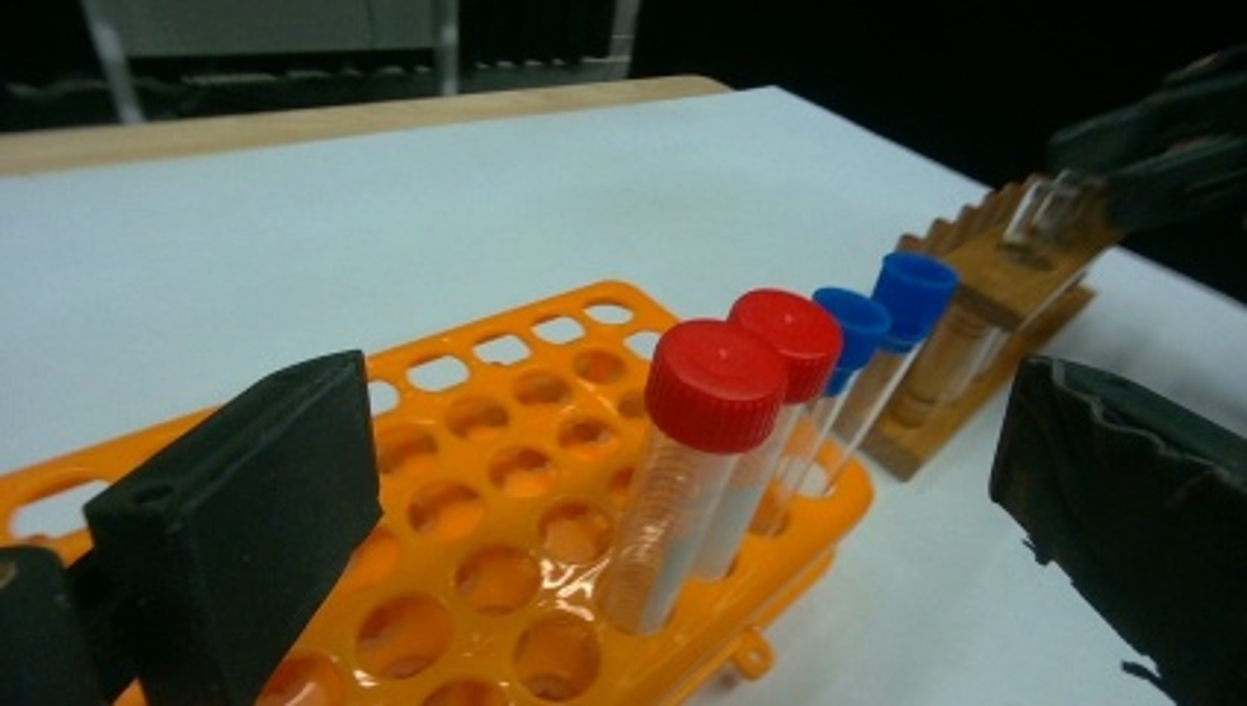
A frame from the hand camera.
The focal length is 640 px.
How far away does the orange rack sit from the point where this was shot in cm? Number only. 13.4
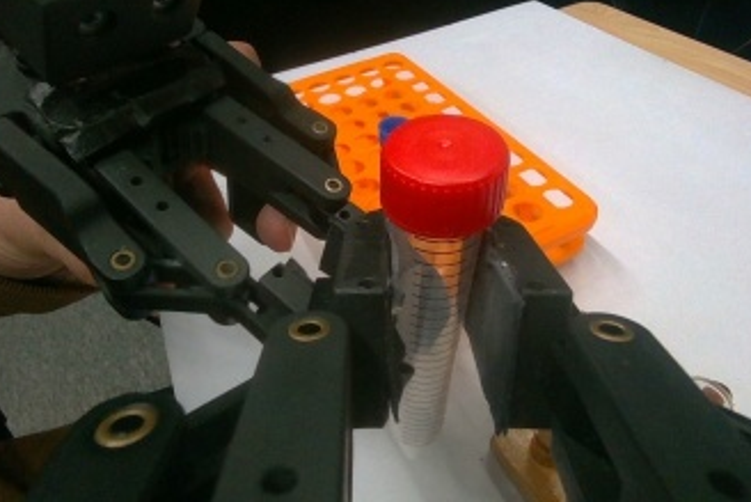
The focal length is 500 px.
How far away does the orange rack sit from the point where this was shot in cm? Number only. 39.3
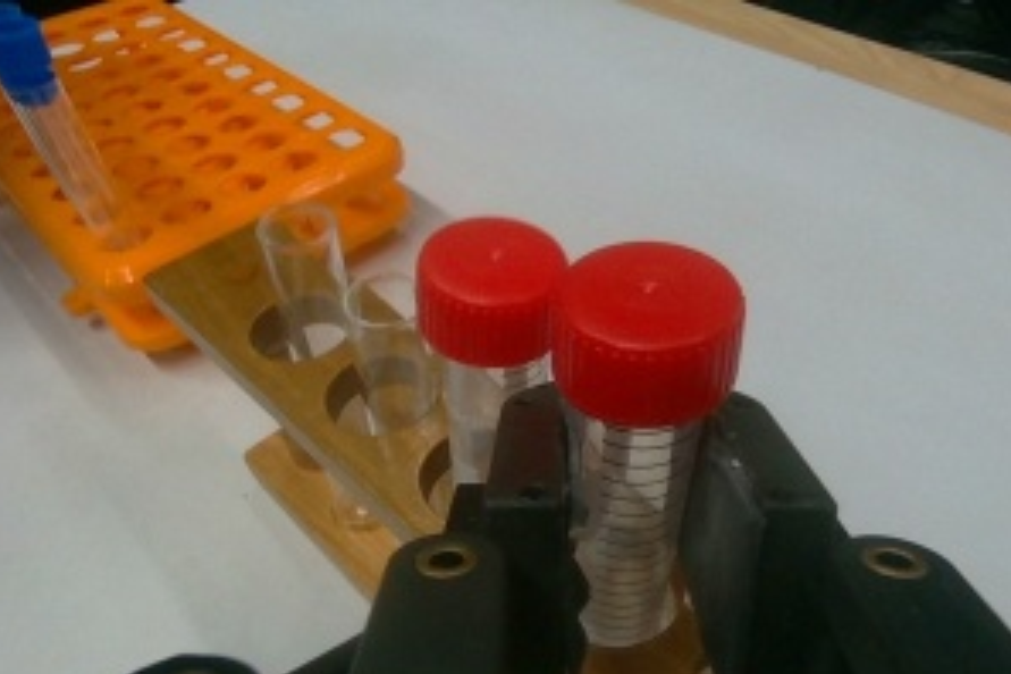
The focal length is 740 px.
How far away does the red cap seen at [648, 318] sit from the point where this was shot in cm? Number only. 6.5
